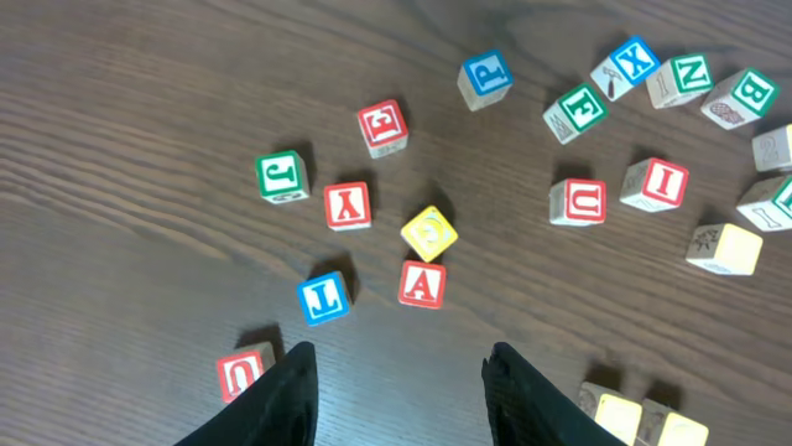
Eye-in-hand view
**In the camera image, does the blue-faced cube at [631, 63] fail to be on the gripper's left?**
yes

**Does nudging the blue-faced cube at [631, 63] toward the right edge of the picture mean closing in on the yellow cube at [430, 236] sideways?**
no

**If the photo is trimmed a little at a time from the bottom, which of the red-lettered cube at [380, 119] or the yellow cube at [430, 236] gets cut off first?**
the yellow cube

